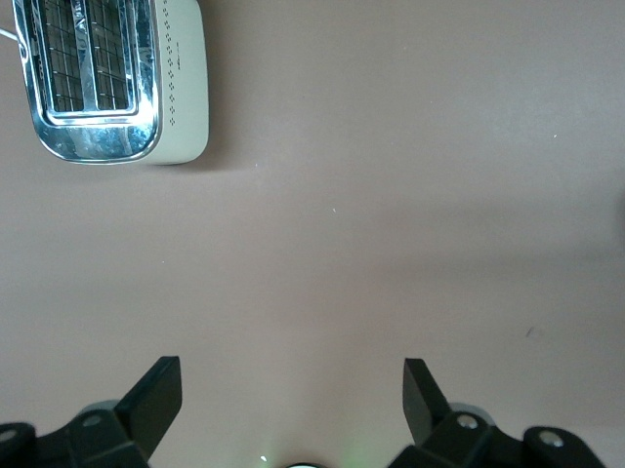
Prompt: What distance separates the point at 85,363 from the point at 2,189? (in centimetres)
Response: 33 cm.

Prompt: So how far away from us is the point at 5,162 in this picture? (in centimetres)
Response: 62 cm.

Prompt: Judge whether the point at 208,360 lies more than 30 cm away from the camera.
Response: Yes.

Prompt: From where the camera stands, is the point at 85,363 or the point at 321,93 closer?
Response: The point at 321,93.

